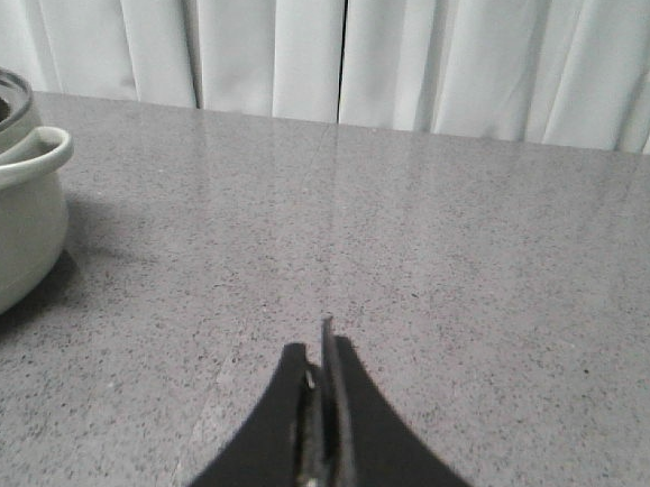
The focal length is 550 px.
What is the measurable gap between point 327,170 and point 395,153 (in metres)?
0.102

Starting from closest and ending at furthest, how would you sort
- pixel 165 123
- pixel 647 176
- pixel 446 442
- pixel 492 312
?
pixel 446 442, pixel 492 312, pixel 647 176, pixel 165 123

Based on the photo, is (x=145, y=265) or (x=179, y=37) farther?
(x=179, y=37)

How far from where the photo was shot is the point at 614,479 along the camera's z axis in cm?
31.1

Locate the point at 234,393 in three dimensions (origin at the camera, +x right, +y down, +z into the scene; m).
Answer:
(-0.057, 0.093, 0.345)

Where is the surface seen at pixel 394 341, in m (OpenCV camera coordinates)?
(0.049, 0.069, 0.394)

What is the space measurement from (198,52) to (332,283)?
17.86 inches

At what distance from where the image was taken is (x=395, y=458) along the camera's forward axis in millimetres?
73

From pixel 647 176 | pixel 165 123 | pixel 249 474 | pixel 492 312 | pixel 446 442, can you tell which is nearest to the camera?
pixel 249 474

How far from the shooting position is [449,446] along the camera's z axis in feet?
1.057

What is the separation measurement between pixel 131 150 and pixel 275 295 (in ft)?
1.054

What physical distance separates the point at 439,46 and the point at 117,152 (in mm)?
412

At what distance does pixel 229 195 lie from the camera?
1.855ft

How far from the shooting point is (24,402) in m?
0.330

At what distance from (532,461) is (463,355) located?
0.278 feet

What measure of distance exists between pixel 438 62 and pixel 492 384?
1.532ft

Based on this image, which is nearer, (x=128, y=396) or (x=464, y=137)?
(x=128, y=396)

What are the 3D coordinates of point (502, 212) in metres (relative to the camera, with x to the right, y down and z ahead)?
(0.178, -0.031, 0.564)

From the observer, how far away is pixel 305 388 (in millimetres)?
93

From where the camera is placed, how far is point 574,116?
0.703 metres

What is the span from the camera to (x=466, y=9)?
65.0 centimetres

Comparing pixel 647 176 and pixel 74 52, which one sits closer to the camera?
pixel 647 176

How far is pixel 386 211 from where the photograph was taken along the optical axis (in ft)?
1.817
